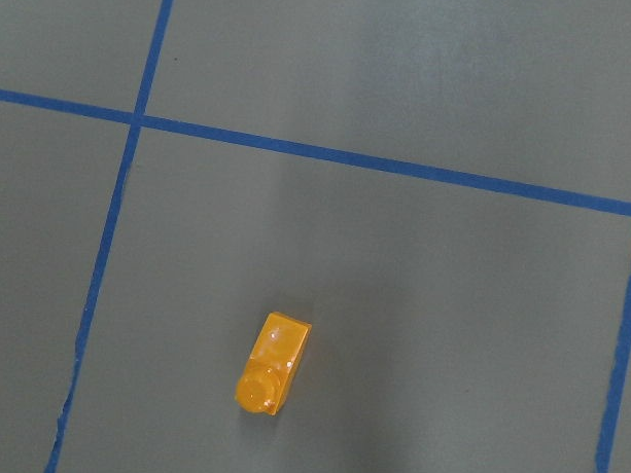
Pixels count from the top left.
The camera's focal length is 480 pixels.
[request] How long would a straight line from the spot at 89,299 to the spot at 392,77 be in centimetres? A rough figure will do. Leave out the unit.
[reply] 30
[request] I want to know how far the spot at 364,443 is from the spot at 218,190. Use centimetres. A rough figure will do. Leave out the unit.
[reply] 22
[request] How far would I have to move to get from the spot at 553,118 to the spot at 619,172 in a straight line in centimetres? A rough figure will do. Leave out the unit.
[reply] 6
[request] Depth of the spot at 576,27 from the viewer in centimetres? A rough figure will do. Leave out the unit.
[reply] 36
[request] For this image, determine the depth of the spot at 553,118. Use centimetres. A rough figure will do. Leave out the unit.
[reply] 35
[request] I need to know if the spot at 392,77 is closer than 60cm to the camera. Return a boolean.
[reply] true
